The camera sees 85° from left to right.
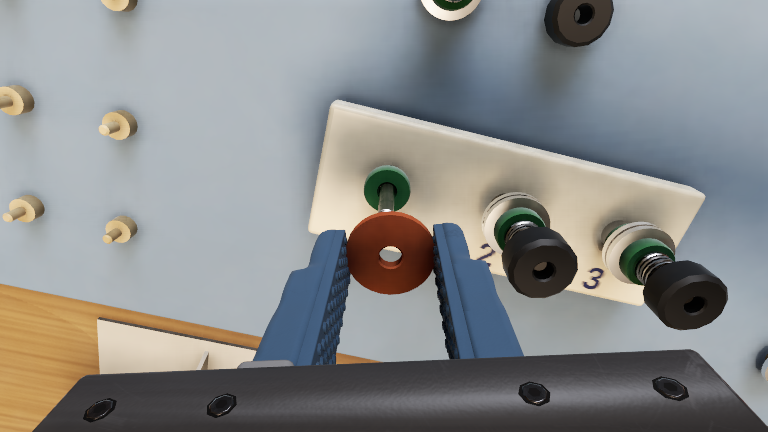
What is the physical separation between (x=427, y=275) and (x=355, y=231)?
3.3 cm

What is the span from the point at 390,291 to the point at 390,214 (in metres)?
0.032

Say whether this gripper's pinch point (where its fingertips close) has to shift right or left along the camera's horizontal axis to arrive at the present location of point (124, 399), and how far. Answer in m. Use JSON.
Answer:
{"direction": "left", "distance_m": 0.047}

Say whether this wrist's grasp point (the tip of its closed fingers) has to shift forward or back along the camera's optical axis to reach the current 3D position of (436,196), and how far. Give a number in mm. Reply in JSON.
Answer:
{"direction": "forward", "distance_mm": 80}

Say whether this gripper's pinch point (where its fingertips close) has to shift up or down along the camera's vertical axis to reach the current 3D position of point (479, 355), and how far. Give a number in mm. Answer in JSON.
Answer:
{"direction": "down", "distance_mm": 18}

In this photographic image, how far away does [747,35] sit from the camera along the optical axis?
22.4 centimetres

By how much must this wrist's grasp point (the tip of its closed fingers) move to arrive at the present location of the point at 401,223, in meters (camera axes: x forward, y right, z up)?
(-0.012, 0.004, 0.010)

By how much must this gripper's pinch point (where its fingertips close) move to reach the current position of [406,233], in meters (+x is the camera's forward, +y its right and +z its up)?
(-0.011, 0.006, 0.007)

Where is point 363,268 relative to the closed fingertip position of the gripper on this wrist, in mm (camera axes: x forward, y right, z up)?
(-4, -10, -7)

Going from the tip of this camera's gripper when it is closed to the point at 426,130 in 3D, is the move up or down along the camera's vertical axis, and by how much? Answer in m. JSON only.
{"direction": "up", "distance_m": 0.059}

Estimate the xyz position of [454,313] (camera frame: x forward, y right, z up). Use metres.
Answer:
(0.108, 0.018, -0.025)

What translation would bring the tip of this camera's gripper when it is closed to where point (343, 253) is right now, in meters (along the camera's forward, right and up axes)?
(-0.015, -0.017, 0.000)

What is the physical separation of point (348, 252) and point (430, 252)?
0.100ft

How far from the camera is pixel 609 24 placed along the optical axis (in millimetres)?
209

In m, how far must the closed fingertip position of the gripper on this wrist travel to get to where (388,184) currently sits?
0.066

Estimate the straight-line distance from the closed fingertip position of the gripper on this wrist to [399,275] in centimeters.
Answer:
1.1

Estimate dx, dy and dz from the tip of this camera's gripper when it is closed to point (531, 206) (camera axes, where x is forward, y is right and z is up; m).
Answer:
(0.050, 0.072, 0.018)

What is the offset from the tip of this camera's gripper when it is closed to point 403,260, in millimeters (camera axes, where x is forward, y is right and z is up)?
(-6, 5, -4)

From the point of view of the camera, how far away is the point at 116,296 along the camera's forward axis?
0.990ft

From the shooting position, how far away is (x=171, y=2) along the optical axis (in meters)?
0.224
